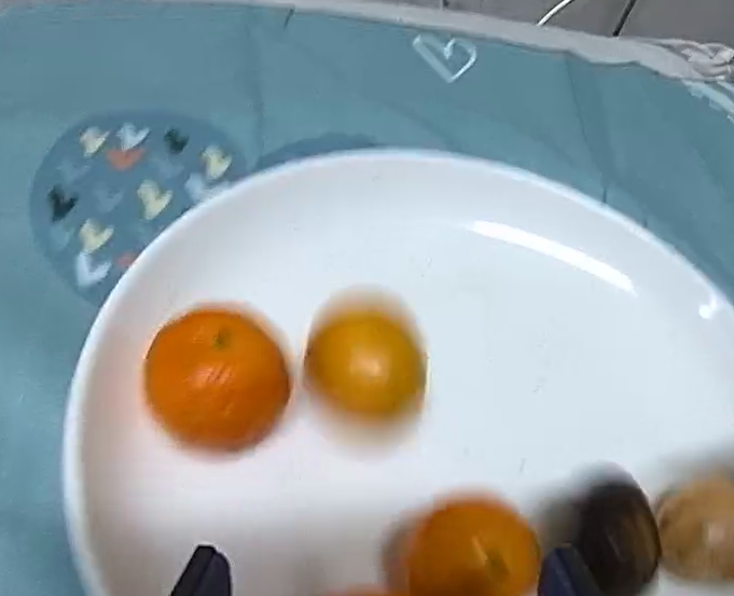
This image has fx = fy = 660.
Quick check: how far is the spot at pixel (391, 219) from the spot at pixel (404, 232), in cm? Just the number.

0.7

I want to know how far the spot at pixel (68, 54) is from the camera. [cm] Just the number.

33.5

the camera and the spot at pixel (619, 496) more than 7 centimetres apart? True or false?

True.

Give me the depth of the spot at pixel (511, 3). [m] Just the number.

0.946

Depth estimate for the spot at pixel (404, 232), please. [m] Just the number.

0.266

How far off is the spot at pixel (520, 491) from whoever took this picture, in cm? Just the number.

20.6

